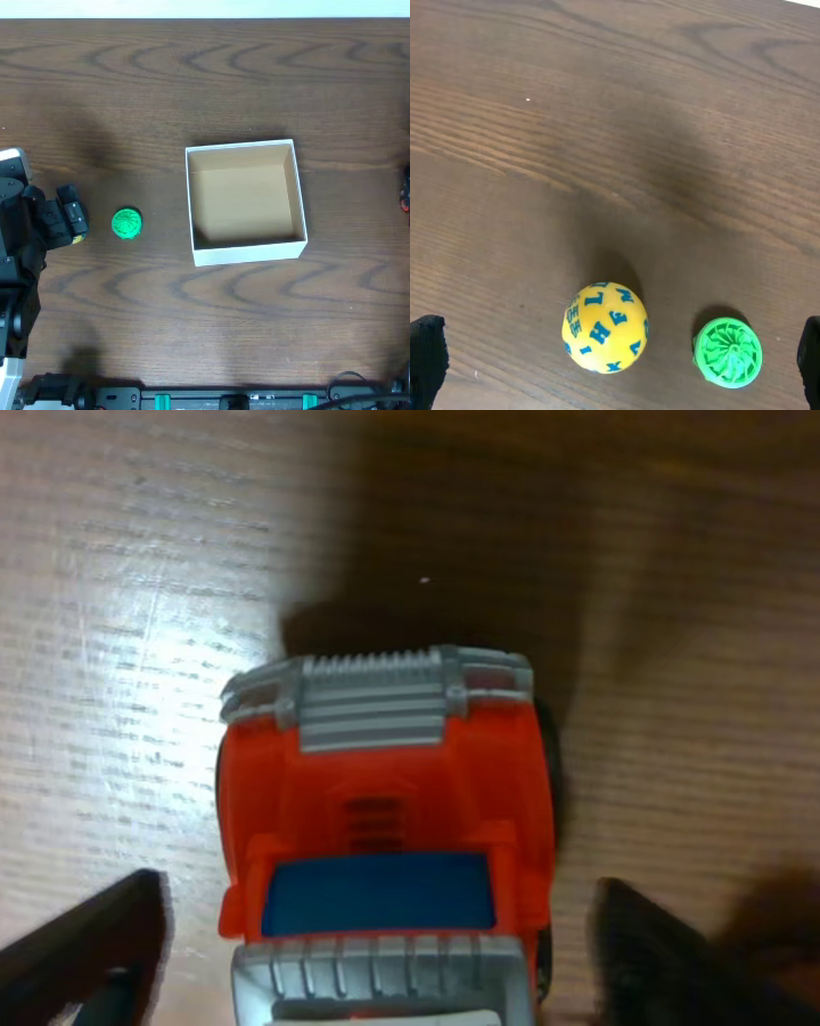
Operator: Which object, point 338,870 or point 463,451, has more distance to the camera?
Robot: point 463,451
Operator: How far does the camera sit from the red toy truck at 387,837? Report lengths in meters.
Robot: 0.083
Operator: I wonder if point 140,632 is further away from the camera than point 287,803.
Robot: Yes
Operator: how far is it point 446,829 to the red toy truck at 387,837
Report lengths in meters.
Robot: 0.009
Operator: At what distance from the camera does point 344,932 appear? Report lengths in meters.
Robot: 0.070
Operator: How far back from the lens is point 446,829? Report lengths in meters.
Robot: 0.082
